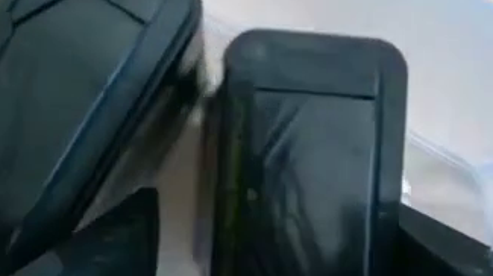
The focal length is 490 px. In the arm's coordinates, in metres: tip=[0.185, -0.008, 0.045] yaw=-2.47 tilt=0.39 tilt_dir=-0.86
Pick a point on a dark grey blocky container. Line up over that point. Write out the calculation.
Dark grey blocky container: pixel (305, 211)
Where the gripper would land: (263, 211)
Offset right in the picture: about 0.005 m
Offset up in the picture: about 0.003 m
Picture right, in the arm's axes = (cos(yaw), sin(yaw)) = (cos(-2.47), sin(-2.47)) = (-0.783, -0.622)
Picture up, in the arm's axes = (-sin(yaw), cos(yaw)) = (0.622, -0.783)
Move = offset right * picture right + offset up * picture up = 0.005 * (-0.783, -0.622) + 0.003 * (0.622, -0.783) = (-0.002, -0.005) m
Goal = tip + move = (0.185, -0.008) + (-0.002, -0.005) = (0.183, -0.013) m
Distance to move = sqrt((-0.002)^2 + (-0.005)^2) = 0.005 m
Lined up to begin with (within 0.02 m)? 0.005 < 0.02, so yes
